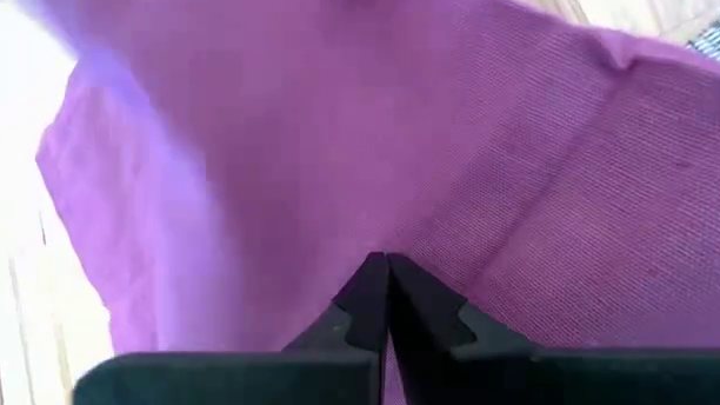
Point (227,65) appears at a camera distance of 141 millimetres.
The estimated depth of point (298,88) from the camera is 129 millimetres.
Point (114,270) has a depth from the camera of 171 millimetres.
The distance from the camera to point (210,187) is 142 millimetres.
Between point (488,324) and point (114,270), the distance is 171 millimetres.
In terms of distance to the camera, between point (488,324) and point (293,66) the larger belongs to point (293,66).
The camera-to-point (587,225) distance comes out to 89 millimetres.
